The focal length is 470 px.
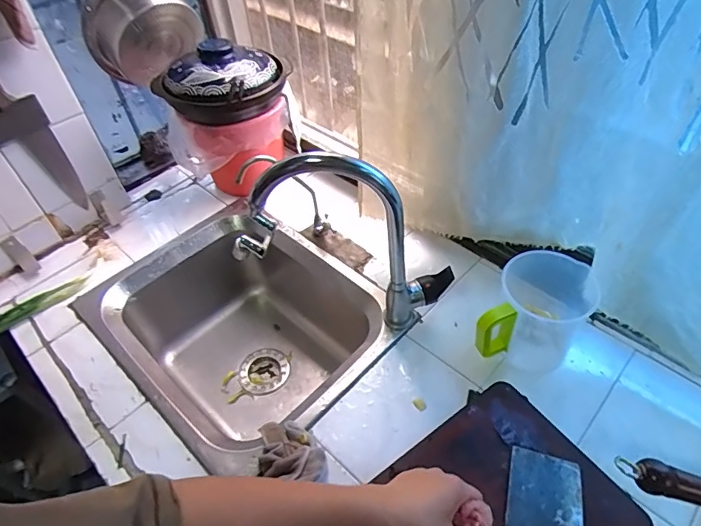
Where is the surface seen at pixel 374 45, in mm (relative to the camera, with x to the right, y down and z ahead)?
(34, -312, 667)

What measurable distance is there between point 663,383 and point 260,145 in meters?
0.81

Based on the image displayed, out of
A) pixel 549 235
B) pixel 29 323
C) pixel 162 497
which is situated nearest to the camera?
pixel 162 497

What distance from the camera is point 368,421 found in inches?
26.96

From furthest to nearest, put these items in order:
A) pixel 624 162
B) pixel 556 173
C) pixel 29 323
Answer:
pixel 29 323, pixel 556 173, pixel 624 162

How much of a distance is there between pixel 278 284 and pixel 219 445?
0.45m

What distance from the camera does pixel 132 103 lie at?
1041 millimetres

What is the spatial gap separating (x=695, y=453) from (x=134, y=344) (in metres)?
0.87

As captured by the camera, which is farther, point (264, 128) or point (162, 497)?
point (264, 128)

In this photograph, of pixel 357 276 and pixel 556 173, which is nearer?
pixel 556 173

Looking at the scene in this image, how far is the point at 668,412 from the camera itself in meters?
0.67

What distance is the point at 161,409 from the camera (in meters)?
0.71

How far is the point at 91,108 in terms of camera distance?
1.00 m

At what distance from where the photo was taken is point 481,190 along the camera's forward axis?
72.7cm

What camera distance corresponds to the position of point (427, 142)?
2.482ft

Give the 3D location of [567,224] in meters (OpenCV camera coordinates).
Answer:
(0.341, -0.060, 0.720)

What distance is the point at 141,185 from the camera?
1062 millimetres

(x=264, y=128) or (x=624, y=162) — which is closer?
(x=624, y=162)

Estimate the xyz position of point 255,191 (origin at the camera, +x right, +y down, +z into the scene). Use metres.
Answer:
(-0.117, -0.089, 0.585)

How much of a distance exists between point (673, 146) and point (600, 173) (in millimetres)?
110

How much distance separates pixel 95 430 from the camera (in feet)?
2.29

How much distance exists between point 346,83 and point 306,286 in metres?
0.44

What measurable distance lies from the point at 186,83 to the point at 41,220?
1.271ft
